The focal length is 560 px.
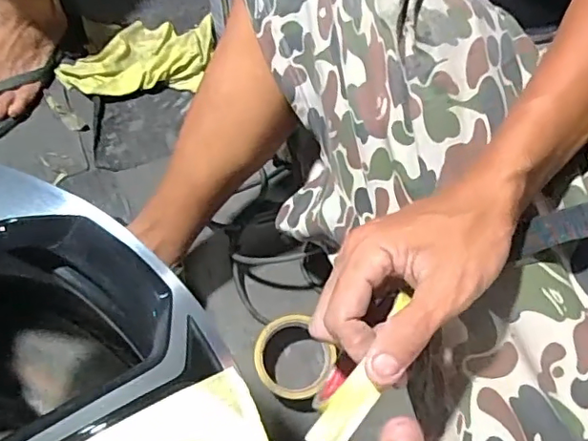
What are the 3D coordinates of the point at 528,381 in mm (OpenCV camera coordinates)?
(139, 96, 330)

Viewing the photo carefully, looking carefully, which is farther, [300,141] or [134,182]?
[134,182]

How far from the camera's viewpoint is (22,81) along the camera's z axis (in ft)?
2.605

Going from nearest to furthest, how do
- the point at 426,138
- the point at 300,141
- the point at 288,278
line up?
the point at 426,138
the point at 300,141
the point at 288,278

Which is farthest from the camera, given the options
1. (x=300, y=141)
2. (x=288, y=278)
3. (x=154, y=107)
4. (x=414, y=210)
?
(x=154, y=107)

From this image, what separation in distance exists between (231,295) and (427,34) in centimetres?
41.6

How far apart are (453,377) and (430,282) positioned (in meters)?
0.097

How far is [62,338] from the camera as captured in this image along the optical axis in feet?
1.725

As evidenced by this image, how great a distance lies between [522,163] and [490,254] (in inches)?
2.47

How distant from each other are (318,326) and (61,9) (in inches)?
30.56

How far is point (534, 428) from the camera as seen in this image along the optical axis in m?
0.317

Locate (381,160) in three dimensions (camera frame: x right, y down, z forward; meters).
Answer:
(0.066, -0.045, 0.423)

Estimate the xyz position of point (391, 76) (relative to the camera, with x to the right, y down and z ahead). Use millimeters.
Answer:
(76, -112, 433)

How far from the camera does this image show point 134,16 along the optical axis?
903mm

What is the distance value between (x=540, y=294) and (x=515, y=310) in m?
0.017

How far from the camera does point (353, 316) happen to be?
30.1cm

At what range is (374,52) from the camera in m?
0.435

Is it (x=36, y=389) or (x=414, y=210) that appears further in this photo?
(x=36, y=389)

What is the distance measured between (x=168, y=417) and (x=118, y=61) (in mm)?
658

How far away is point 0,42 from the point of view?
77.6 cm

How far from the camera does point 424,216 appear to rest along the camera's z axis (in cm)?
31.2

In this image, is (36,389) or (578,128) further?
(36,389)

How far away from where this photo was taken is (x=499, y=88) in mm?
415
